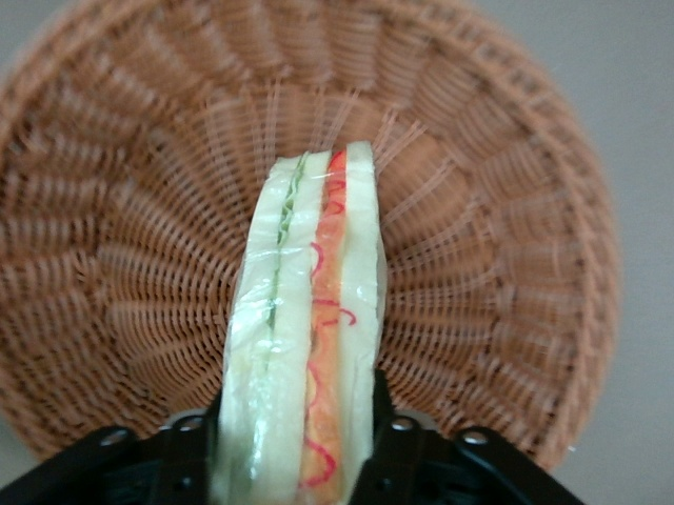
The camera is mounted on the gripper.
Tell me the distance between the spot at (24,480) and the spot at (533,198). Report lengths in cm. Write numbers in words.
nineteen centimetres
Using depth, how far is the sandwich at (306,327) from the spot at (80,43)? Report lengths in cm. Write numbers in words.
fifteen centimetres
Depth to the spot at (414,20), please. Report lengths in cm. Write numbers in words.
sixteen centimetres
